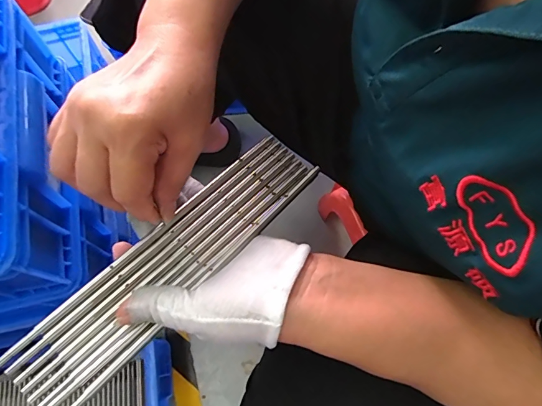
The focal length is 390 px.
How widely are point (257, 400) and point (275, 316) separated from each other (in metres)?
0.115

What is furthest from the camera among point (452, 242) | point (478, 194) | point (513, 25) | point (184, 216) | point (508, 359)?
point (184, 216)

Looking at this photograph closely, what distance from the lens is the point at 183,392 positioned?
0.624 metres

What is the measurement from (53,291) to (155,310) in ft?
0.695

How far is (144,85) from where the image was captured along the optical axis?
23.2 centimetres

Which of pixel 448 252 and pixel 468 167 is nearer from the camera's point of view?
pixel 468 167

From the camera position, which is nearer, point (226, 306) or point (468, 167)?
point (468, 167)

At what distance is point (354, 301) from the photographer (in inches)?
9.38

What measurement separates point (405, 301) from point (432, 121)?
0.368 ft

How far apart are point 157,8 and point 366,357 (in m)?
0.260

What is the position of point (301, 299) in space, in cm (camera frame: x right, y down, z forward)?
(1.9, 5.9, 23.4)

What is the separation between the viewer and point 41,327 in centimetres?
25.2

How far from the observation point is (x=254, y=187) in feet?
1.027

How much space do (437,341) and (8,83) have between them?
0.411 metres

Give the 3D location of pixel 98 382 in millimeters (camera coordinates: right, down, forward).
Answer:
(-108, 113, 238)

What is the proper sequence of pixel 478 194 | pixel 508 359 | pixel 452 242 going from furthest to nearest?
1. pixel 508 359
2. pixel 452 242
3. pixel 478 194

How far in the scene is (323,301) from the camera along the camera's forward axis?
23.5cm

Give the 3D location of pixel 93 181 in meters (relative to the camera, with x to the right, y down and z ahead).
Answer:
(-0.109, -0.013, 0.240)

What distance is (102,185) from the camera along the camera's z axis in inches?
9.48

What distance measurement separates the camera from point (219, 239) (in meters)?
0.292

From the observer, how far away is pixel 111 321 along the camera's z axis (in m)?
0.261

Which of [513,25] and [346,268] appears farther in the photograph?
[346,268]

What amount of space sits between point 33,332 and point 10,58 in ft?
0.860
